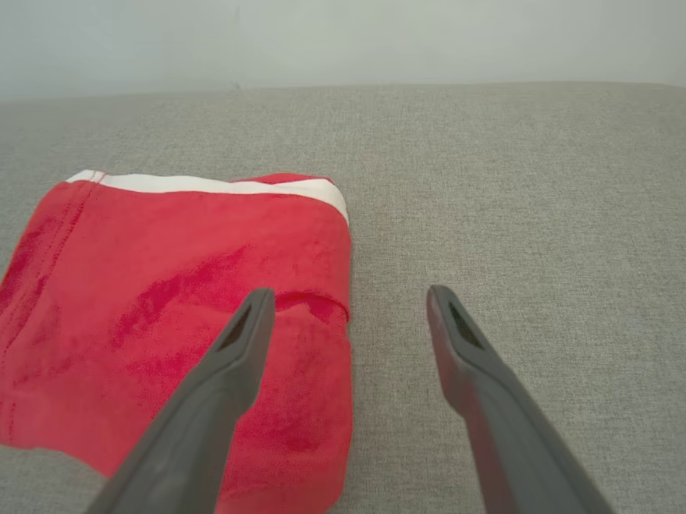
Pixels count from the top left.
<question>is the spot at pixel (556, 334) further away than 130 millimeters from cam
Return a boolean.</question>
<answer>true</answer>
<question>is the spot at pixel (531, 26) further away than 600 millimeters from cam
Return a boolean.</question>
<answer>false</answer>
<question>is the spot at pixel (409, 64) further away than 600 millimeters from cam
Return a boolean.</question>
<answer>false</answer>
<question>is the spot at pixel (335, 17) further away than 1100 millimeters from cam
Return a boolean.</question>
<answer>false</answer>
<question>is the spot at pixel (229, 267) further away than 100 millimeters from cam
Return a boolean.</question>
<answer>true</answer>
